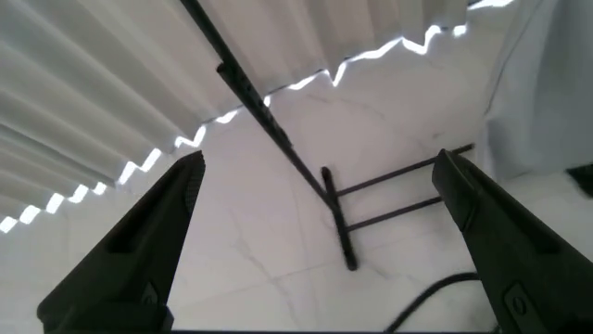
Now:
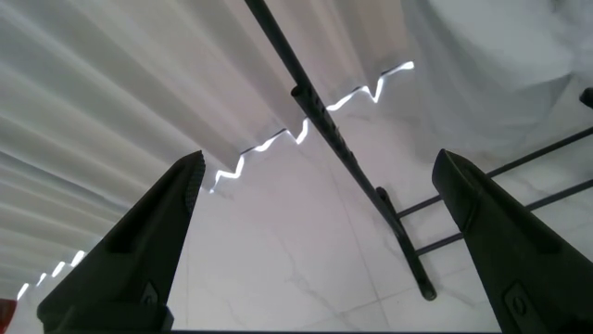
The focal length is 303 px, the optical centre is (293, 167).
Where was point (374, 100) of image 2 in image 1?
[334, 84]
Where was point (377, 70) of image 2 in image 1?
[340, 55]
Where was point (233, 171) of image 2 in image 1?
[191, 139]
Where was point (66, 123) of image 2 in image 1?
[16, 73]
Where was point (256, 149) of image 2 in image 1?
[218, 121]
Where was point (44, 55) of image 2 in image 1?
out of view
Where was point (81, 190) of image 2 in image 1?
[33, 144]
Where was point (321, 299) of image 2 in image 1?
[259, 264]
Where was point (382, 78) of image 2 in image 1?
[344, 63]
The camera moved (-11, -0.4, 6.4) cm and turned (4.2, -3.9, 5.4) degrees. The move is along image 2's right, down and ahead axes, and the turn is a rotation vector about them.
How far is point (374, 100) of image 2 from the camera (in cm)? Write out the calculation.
In image 1: (334, 84)
Lens distortion: small
With the camera's turn undone = (334, 84) rotated by (-4.2, 3.9, -5.4) degrees = (347, 102)
Disparity in x = 347 − 374 = -27 px
Pixels from centre = 347 − 293 = 54 px
Depth = (focal length × move right − pixels from centre × move ahead) / disparity = (303 × (-11) − 54 × 6.4) / (-27) = (-3333 − 345.6) / (-27) = -3678.6 / (-27) = 136.2 cm
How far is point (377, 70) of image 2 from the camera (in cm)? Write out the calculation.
In image 1: (340, 55)
Lens distortion: small
With the camera's turn undone = (340, 55) rotated by (-4.2, 3.9, -5.4) degrees = (350, 74)
Disparity in x = 350 − 377 = -27 px
Pixels from centre = 350 − 293 = 57 px
Depth = (focal length × move right − pixels from centre × move ahead) / disparity = (303 × (-11) − 57 × 6.4) / (-27) = (-3333 − 364.8) / (-27) = -3697.8 / (-27) = 137.0 cm
